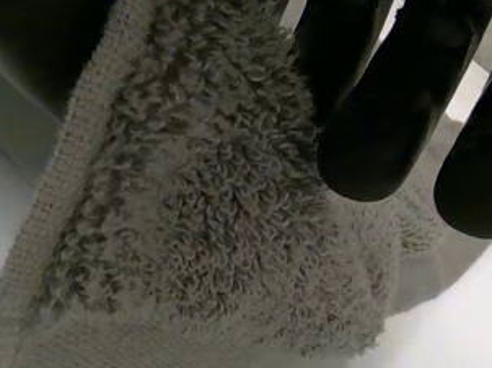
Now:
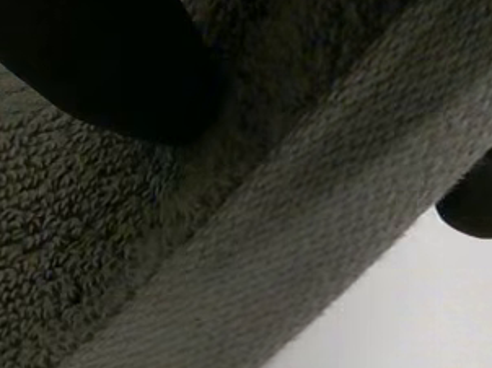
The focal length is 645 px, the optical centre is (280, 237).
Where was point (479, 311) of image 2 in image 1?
out of view
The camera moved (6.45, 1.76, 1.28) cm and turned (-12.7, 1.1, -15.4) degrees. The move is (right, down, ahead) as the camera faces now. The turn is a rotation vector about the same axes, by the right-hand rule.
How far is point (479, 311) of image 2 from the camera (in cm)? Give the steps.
Same point in image 1: out of view, so can't triangulate
Estimated depth: about 31.0 cm
